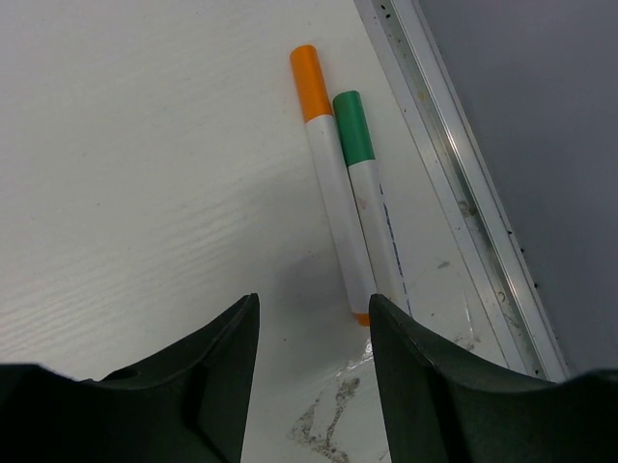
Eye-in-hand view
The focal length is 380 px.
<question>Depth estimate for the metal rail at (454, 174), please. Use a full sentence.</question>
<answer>The z-distance from the camera to the metal rail at (454, 174) is 19.7 centimetres.</answer>
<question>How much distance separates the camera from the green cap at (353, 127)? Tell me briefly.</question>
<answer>The depth at the green cap at (353, 127) is 16.3 centimetres.</answer>
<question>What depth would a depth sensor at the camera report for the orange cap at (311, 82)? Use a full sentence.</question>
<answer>Seen from the camera, the orange cap at (311, 82) lies at a depth of 16.2 centimetres.</answer>
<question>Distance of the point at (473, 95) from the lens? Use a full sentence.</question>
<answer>In camera coordinates, the point at (473, 95) has a depth of 18.9 centimetres.</answer>
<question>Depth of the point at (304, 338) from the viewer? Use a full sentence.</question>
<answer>In this image, the depth of the point at (304, 338) is roughly 17.4 centimetres.</answer>
